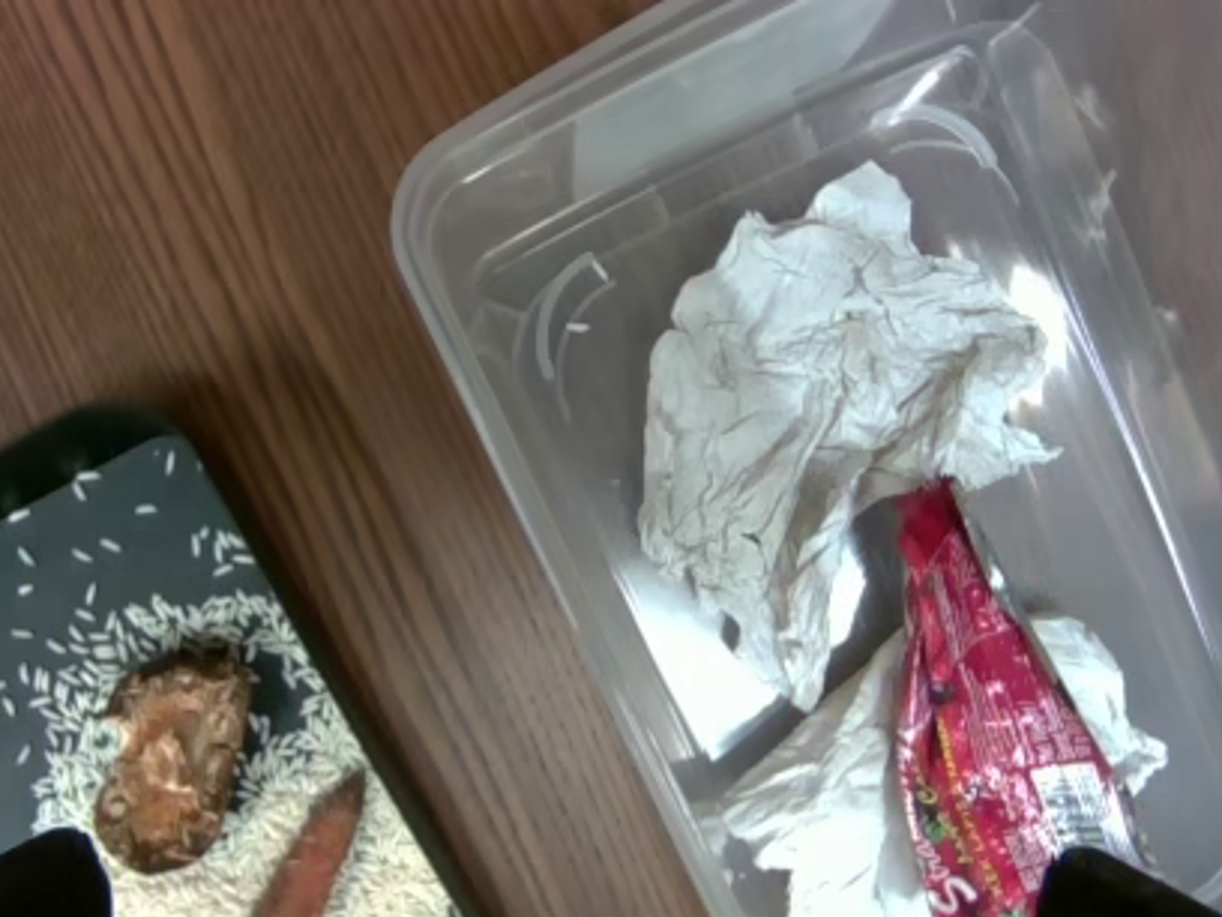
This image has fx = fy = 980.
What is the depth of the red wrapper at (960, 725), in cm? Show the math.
Actual size ~ 4.8 cm
Opposite edges: (895, 742), (1067, 699)
Apparent size = sqrt((1067 - 895)**2 + (742 - 699)**2) = 177 px
Depth = focal length * actual size / apparent size = 980 * 4.8 / 177 = 26.6 cm
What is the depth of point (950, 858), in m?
0.275
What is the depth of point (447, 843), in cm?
31.3
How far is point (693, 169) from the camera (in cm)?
28.3
